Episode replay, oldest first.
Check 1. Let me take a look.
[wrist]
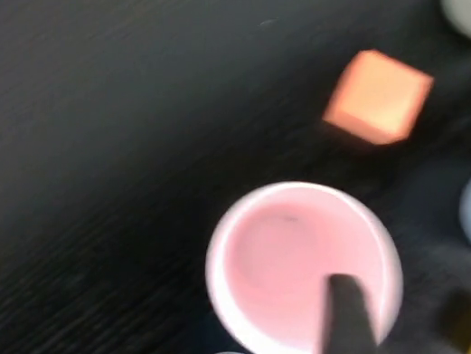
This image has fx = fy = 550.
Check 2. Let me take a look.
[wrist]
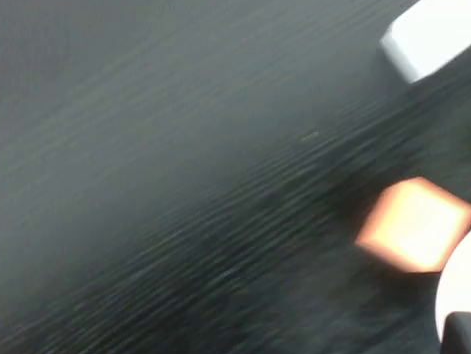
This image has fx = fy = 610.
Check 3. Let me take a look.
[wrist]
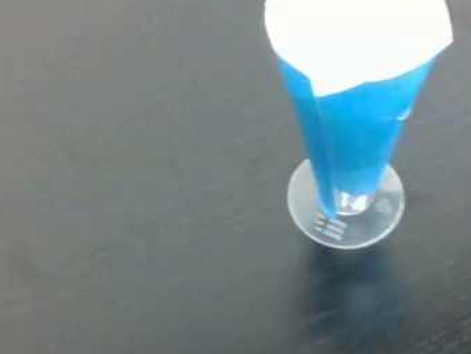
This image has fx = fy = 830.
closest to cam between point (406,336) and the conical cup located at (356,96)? Checking point (406,336) against the conical cup located at (356,96), the one with less depth is the conical cup located at (356,96).
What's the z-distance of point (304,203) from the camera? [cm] Along the camera's viewing axis, point (304,203) is 39.2 centimeters out.
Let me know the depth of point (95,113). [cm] The distance between the lens and point (95,113) is 43.2 centimeters.
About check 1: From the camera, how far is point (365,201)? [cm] Point (365,201) lies at roughly 33.7 centimeters from the camera.
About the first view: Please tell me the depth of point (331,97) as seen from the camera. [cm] Measured from the camera, point (331,97) is 34.4 centimeters away.
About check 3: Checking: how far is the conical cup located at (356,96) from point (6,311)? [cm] The segment joining the conical cup located at (356,96) and point (6,311) has a length of 19.8 centimeters.
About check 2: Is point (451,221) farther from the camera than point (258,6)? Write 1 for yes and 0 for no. 0
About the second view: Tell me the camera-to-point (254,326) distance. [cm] Measured from the camera, point (254,326) is 36.0 centimeters away.
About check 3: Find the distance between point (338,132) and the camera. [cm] Measured from the camera, point (338,132) is 29.9 centimeters away.
